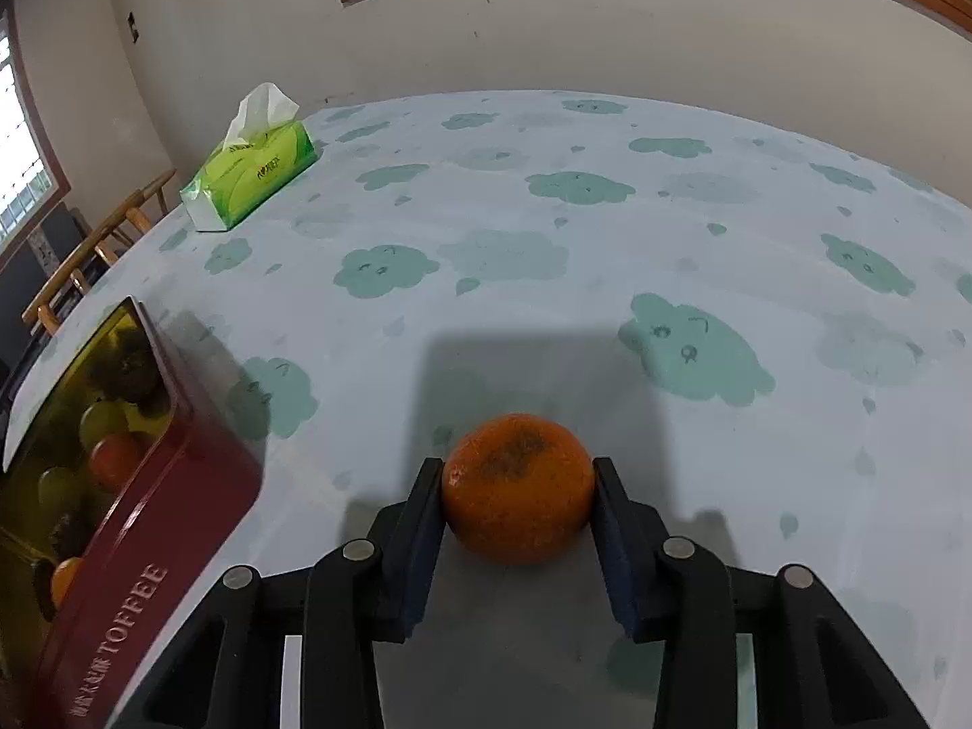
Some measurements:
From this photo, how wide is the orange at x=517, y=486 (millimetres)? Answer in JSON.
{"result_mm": 38}
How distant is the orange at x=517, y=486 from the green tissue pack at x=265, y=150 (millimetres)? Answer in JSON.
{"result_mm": 411}
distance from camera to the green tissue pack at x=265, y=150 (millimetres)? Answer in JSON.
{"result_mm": 318}
